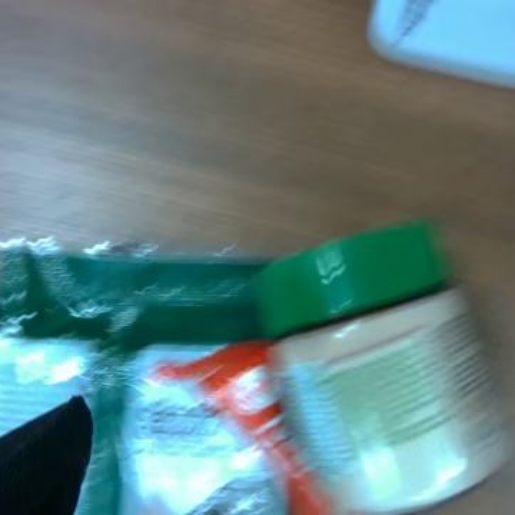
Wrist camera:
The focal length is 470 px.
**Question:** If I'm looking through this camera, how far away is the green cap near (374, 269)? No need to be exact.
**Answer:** about 15 centimetres

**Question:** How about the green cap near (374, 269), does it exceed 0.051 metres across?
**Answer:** no

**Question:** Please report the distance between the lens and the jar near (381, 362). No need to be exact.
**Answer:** about 14 centimetres

